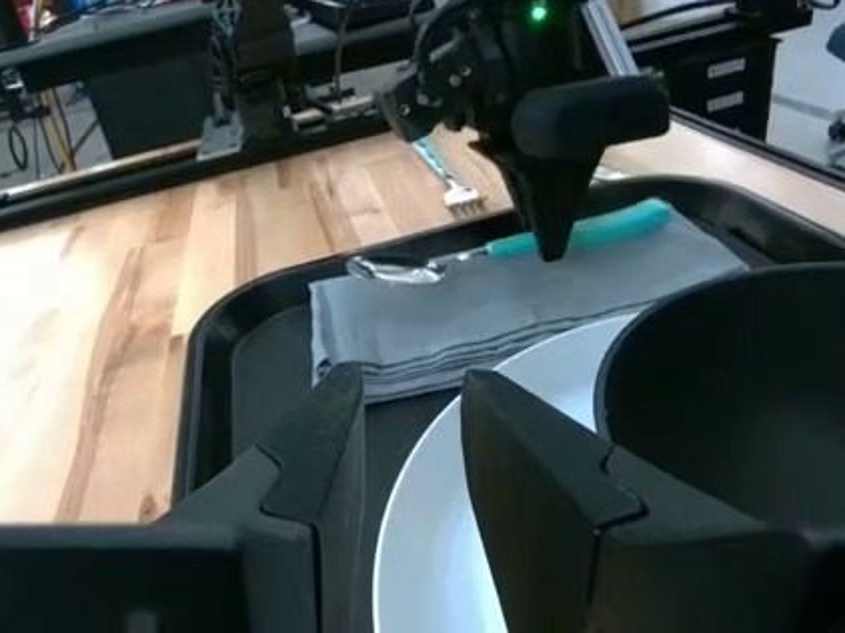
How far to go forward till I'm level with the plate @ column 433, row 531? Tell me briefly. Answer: Around 94 mm forward.
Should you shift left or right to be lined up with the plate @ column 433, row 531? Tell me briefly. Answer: From what I can see, right.
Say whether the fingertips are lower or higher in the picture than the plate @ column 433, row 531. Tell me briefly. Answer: The fingertips are higher in the picture.
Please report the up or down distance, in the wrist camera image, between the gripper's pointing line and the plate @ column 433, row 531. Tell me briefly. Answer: It's 112 mm down.
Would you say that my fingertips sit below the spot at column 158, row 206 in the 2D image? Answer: Yes.
